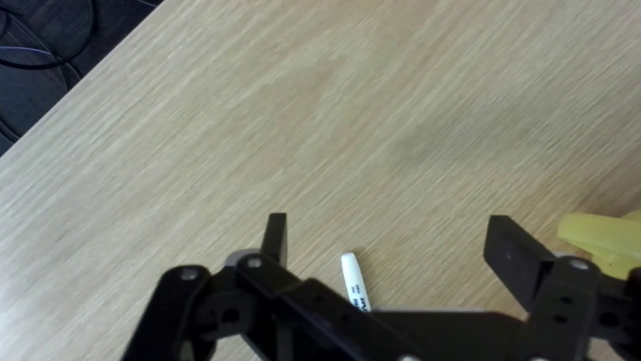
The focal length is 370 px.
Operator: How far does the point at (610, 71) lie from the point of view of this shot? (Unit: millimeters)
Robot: Around 239 millimeters.
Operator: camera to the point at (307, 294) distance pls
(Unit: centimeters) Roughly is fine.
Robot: Looks like 9 centimeters.
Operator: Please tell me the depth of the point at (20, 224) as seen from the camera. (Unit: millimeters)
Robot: It's roughly 220 millimeters from the lens.
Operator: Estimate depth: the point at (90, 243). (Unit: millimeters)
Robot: That's 224 millimeters.
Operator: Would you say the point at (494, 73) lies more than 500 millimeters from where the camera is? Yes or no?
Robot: No.
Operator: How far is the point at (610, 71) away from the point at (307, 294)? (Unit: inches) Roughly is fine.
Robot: That's roughly 10 inches.
